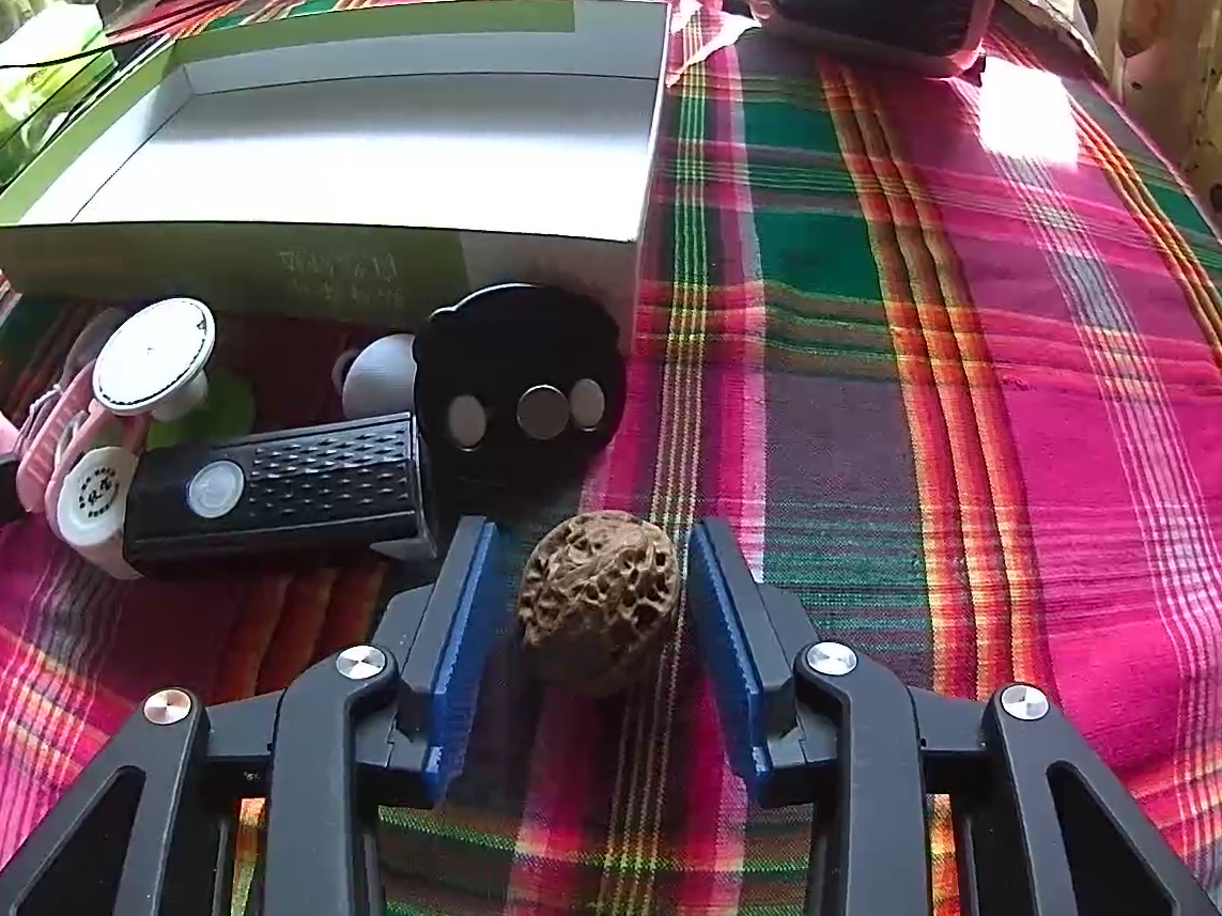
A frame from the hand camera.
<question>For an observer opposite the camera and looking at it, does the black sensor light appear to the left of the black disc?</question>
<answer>no</answer>
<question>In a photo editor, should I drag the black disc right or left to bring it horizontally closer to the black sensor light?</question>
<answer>left</answer>
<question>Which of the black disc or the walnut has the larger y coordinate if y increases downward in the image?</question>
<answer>the walnut</answer>
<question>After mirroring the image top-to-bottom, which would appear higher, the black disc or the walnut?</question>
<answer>the walnut</answer>
